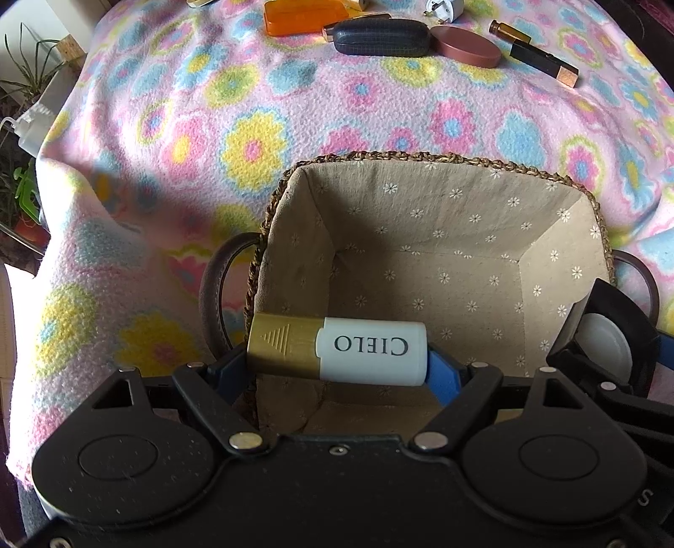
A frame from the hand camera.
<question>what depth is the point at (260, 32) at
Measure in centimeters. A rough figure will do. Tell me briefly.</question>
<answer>About 25 centimetres.</answer>
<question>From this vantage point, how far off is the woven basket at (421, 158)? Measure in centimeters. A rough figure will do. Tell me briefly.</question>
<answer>Depth: 19 centimetres.</answer>
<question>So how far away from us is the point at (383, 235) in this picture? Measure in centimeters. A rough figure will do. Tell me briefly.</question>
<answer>Maybe 25 centimetres.</answer>
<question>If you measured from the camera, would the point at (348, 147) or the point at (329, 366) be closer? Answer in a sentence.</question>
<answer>That's the point at (329, 366).</answer>
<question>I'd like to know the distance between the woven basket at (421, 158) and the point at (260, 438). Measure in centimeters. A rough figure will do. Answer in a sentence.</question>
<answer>My estimate is 18 centimetres.</answer>
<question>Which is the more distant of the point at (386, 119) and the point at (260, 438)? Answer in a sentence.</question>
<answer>The point at (386, 119) lies farther out.</answer>
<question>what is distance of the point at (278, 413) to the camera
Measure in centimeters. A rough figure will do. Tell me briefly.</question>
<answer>About 16 centimetres.</answer>
